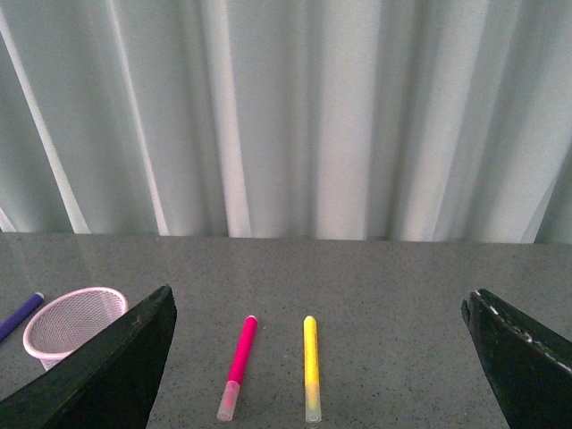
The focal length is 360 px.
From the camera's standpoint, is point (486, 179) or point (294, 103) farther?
point (486, 179)

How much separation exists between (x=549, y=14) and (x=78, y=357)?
65.1 cm

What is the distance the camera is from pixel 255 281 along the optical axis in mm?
546

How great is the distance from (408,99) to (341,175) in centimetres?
15.6

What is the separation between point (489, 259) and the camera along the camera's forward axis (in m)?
0.584

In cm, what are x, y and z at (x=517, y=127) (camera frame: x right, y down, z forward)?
(36.6, -14.5, 55.9)

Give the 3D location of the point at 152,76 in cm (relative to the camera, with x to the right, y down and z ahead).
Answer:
(-19.7, -21.0, 52.2)

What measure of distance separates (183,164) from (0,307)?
33.8cm

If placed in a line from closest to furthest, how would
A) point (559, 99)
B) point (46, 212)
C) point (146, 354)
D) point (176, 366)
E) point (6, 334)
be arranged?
point (146, 354) < point (176, 366) < point (6, 334) < point (559, 99) < point (46, 212)

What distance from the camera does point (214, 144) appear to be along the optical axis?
0.602 metres

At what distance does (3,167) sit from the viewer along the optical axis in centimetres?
61.4

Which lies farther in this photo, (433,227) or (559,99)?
(433,227)

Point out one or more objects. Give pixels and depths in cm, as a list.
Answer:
- pink pen (239, 366): 39.5 cm

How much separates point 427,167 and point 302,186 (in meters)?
0.211

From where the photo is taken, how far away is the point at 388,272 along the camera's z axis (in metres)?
0.560

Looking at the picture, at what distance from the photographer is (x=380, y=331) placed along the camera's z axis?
45.3cm

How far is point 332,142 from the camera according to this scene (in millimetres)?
565

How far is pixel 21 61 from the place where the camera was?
19.68 inches
